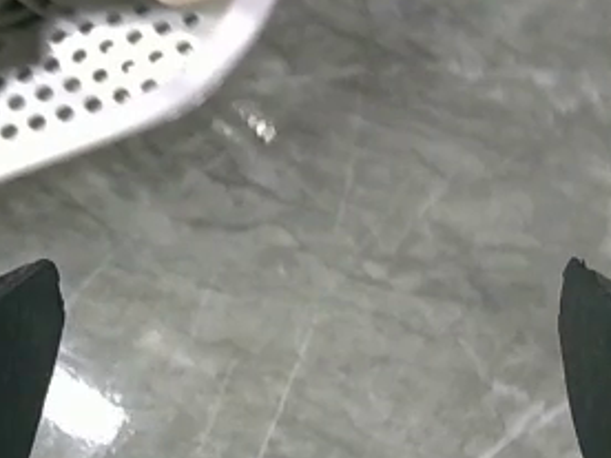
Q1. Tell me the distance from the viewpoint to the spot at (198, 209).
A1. 350mm

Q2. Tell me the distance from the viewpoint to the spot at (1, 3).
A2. 336mm

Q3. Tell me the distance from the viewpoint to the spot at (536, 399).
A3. 331mm

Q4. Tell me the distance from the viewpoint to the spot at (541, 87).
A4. 343mm

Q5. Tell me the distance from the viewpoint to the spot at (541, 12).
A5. 346mm

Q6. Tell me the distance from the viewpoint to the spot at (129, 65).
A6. 356mm

